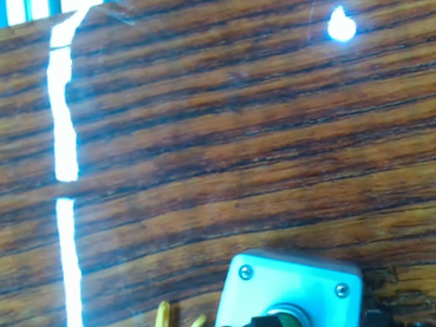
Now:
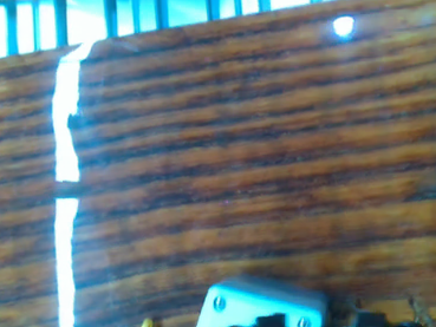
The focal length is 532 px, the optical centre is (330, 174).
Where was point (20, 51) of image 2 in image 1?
[10, 22]
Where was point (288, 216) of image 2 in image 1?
[312, 182]
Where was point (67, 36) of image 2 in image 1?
[61, 3]
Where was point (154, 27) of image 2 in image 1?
out of view
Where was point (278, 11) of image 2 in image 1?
out of view
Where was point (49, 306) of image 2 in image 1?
[54, 294]
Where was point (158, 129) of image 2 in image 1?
[165, 96]
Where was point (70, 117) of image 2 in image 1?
[67, 90]
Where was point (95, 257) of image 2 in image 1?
[103, 239]
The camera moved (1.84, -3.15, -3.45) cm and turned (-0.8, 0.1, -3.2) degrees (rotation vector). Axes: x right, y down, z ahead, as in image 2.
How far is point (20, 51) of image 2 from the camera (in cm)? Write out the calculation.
Same point in image 1: (10, 22)
Lens distortion: small
Without the rotation = (10, 22) rotated by (0.8, -0.1, 3.2) degrees = (17, -4)
Shift in y = -4 - 51 = -55 px
Pixels from centre = -4 - 174 = -178 px
Depth = (focal length × move down - pixels from centre × move ahead) / shift = (532 × (-3.15) - (-178) × (-3.45)) / (-55) = (-1675.8 - 614.1) / (-55) = -2289.9 / (-55) = 41.6 cm
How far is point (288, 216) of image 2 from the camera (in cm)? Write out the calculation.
Same point in image 1: (312, 182)
Lens distortion: small
Without the rotation = (312, 182) rotated by (0.8, -0.1, 3.2) degrees = (311, 174)
Shift in y = 174 - 216 = -42 px
Pixels from centre = 174 - 174 = 0 px
Depth = (focal length × move down - pixels from centre × move ahead) / shift = (532 × (-3.15) - 0 × (-3.45)) / (-42) = (-1675.8 - 0) / (-42) = -1675.8 / (-42) = 39.9 cm
